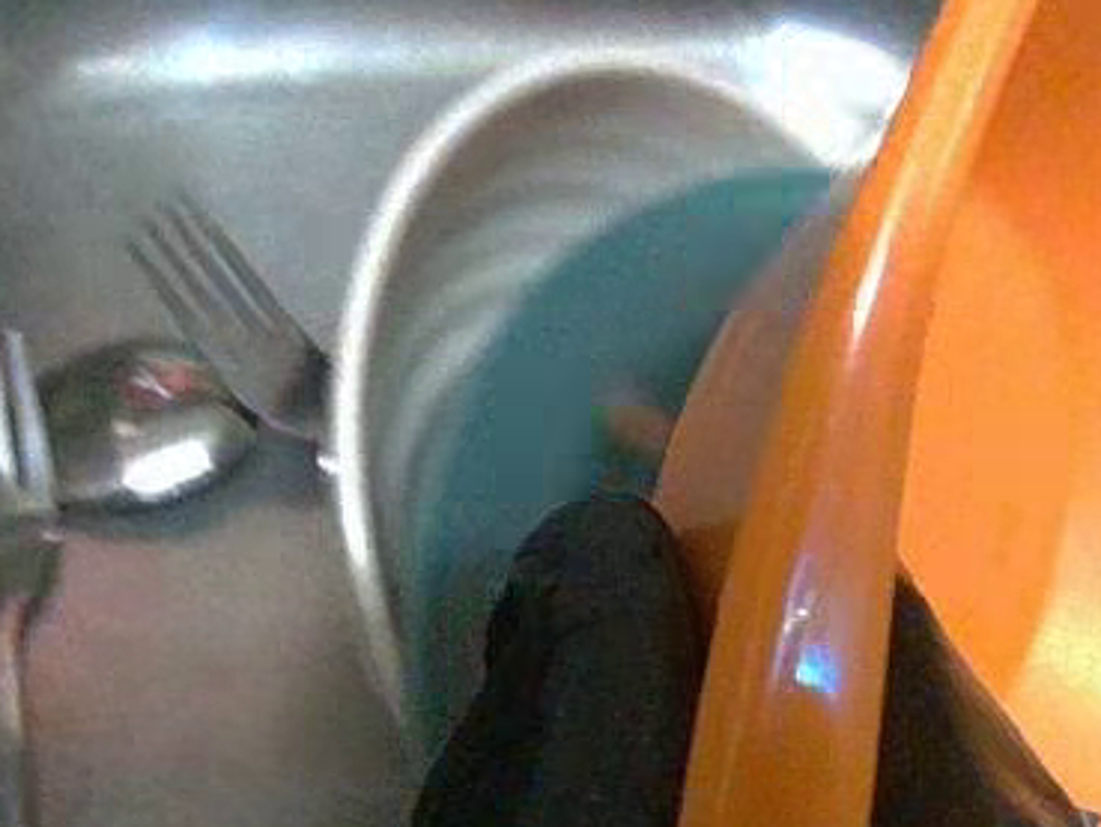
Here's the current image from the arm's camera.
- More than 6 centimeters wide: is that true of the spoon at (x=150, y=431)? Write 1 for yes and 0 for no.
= 0
